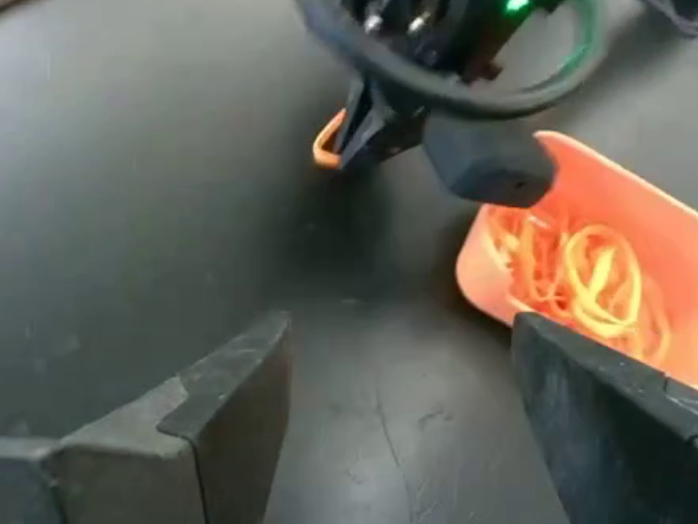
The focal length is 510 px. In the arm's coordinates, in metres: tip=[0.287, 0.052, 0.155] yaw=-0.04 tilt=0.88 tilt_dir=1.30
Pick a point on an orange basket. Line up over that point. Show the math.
Orange basket: at (694, 260)
Spot straight below the gripper: (295, 439)
Gap right in the picture ~ 0.226 m
Gap up in the picture ~ 0.101 m
Picture right, in the arm's axes = (cos(yaw), sin(yaw)) = (cos(-0.04), sin(-0.04)) = (0.999, -0.040)
Picture up, in the arm's axes = (-sin(yaw), cos(yaw)) = (0.040, 0.999)
Move = gap right * picture right + gap up * picture up = 0.226 * (0.999, -0.040) + 0.101 * (0.040, 0.999) = (0.230, 0.092) m
Target = tip + move = (0.287, 0.052) + (0.230, 0.092) = (0.517, 0.144) m
Length of the move = sqrt(0.230**2 + 0.092**2) = 0.248 m
Lined up before moving (within 0.02 m)? 0.248 >= 0.02, so no
